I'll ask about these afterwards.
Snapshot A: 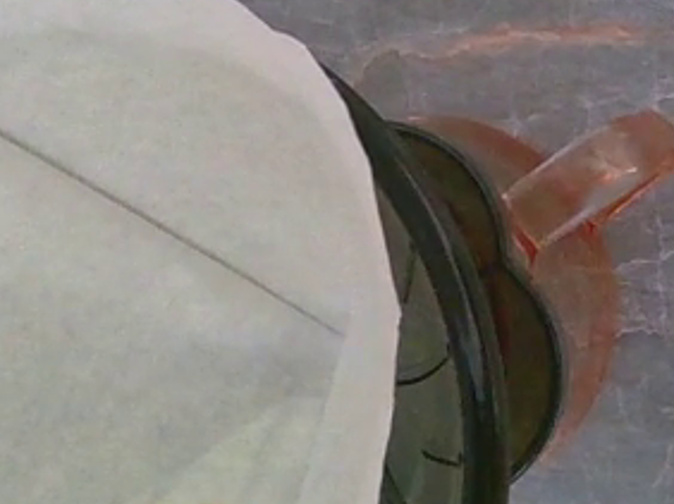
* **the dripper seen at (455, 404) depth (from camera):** 104 mm
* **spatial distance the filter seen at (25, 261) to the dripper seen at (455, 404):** 52 mm
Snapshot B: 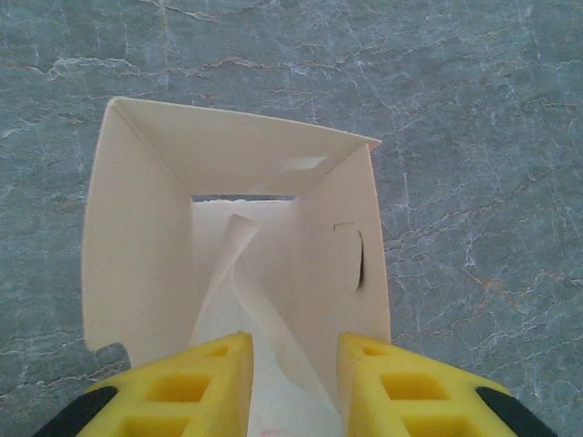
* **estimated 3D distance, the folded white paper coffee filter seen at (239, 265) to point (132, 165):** 115 mm
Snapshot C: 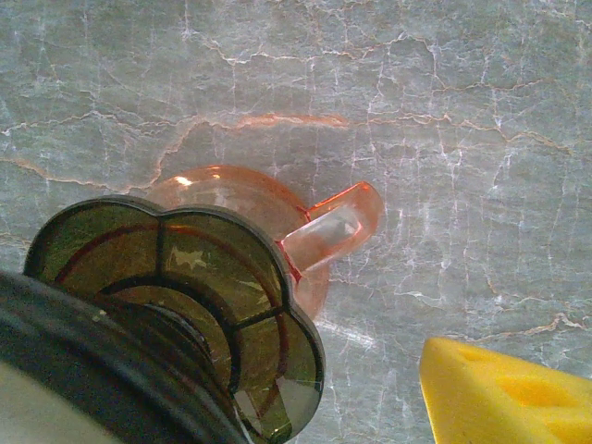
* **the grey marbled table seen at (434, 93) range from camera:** 175 mm
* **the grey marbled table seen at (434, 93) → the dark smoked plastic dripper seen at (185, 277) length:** 145 mm
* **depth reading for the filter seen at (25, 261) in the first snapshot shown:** 114 mm
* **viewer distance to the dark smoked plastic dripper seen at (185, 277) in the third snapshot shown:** 99 mm
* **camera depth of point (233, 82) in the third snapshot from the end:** 99 mm
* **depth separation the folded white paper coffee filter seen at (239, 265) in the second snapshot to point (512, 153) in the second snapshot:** 70 mm
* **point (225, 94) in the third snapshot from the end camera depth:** 100 mm
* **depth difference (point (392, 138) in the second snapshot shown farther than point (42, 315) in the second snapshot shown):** 67 mm
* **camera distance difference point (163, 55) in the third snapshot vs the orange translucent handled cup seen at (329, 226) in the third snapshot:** 61 mm
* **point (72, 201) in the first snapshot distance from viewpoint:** 111 mm
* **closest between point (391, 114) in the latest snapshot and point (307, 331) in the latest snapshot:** point (307, 331) in the latest snapshot
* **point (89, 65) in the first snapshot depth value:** 105 mm
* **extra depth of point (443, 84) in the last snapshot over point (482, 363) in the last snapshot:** 100 mm
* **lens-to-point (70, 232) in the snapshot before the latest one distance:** 171 mm
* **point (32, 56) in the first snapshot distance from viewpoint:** 107 mm
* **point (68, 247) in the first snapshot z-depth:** 112 mm
